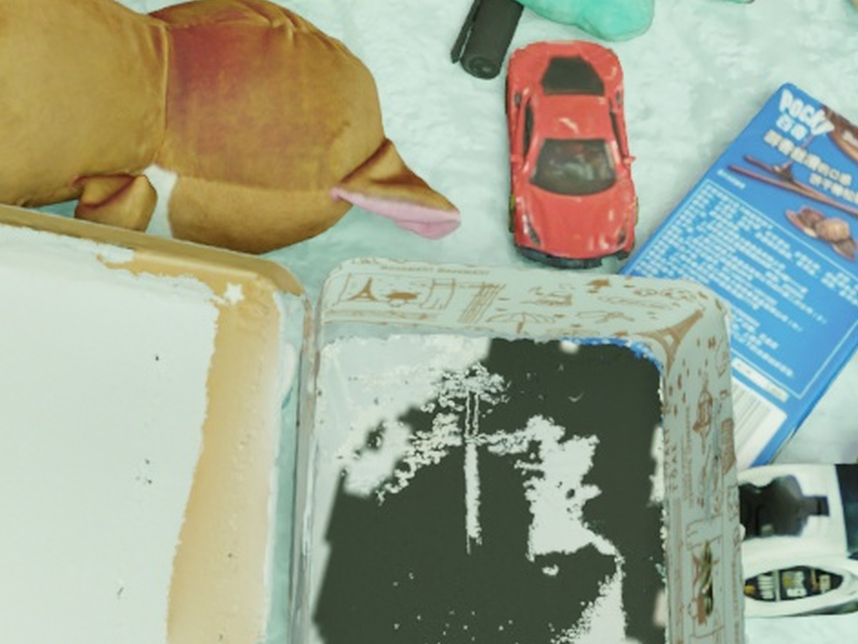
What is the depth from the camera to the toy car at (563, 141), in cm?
64.0
